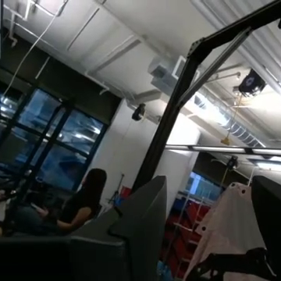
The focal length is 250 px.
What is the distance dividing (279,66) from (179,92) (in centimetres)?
124.3

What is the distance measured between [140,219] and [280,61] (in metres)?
1.784

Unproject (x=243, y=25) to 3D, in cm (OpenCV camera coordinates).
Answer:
(24.8, -27.8, 57.4)

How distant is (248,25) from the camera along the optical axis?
1.866 ft

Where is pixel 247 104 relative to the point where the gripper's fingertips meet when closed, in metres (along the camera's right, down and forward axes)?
(1.112, -0.413, 2.461)

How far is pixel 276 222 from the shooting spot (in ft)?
0.248

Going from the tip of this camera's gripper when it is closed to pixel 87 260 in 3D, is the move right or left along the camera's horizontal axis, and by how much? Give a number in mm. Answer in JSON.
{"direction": "left", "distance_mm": 38}

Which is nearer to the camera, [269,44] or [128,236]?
[128,236]

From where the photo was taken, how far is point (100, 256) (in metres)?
0.046

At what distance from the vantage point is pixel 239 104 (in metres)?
2.633

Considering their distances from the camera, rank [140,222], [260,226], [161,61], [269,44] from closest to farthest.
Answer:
[140,222] → [260,226] → [269,44] → [161,61]

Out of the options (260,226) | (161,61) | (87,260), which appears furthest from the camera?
(161,61)

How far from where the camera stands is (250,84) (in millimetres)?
2113

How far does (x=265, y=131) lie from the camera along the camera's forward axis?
2.873 m

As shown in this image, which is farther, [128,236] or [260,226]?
[260,226]

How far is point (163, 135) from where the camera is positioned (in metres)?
0.677

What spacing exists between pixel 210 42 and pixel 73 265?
0.701 m

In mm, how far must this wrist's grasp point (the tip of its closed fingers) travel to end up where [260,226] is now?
26

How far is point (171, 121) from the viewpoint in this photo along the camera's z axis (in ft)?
2.238

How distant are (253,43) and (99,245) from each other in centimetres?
169.8

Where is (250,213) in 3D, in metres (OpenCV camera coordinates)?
(0.742, 0.498, 1.610)

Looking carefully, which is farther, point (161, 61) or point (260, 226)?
point (161, 61)

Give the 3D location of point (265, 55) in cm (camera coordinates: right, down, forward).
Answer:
(80.1, -55.2, 150.9)

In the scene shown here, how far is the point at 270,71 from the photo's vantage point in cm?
160.7

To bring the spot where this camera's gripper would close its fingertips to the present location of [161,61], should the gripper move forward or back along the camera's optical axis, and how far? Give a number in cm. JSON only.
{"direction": "forward", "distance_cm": 216.1}

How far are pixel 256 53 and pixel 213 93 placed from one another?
1251 mm

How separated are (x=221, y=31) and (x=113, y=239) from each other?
675 mm
